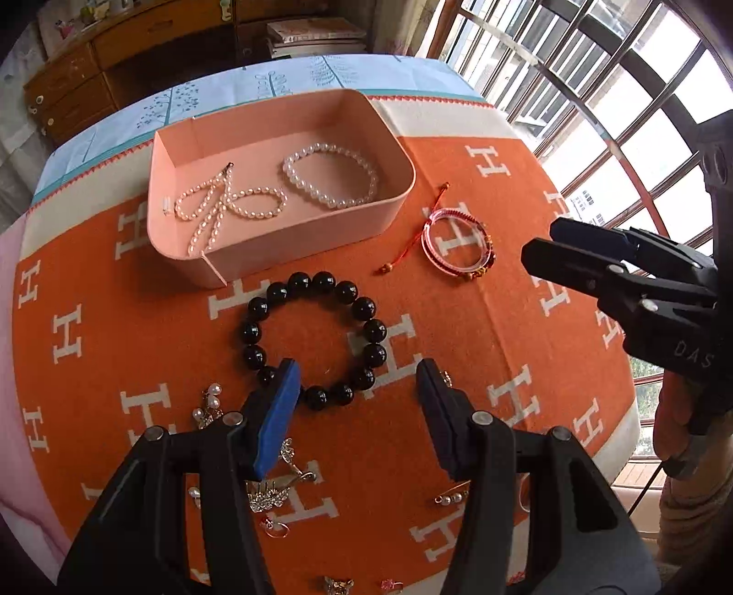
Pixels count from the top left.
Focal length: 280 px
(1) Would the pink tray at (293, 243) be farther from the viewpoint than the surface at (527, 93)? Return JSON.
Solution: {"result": false}
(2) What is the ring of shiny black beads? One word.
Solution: Bracelet
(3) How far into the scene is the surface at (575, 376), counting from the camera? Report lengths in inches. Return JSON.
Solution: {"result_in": 7.7}
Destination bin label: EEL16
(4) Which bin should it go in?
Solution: Bin EEL16
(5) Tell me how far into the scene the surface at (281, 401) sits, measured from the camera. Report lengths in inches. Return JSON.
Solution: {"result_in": 3.4}
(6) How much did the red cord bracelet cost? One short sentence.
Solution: The photo can't show what it cost.
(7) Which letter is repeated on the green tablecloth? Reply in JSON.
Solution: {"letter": "H", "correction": "the cloth is mainly orange, not green"}
